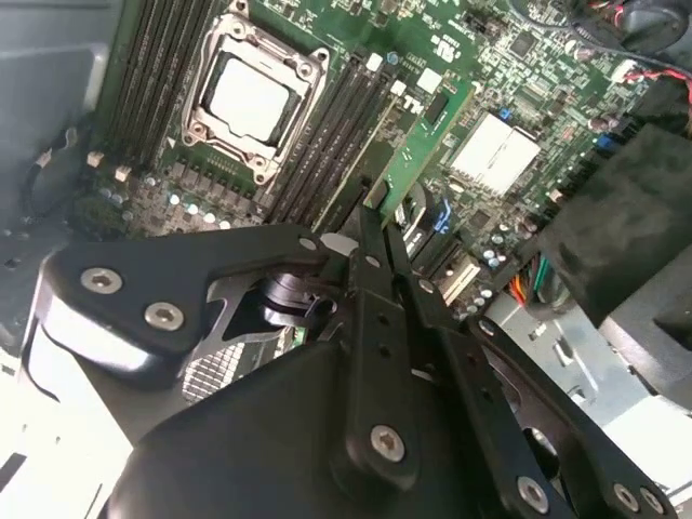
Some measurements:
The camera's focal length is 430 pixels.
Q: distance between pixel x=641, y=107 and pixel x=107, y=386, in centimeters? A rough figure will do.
32cm
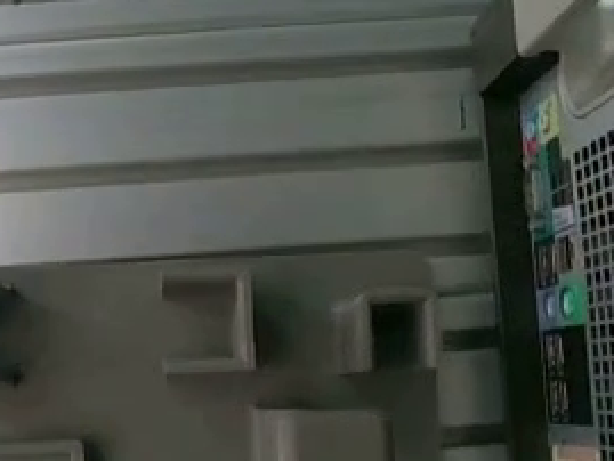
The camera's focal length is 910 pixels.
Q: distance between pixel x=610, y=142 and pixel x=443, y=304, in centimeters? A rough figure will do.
10cm
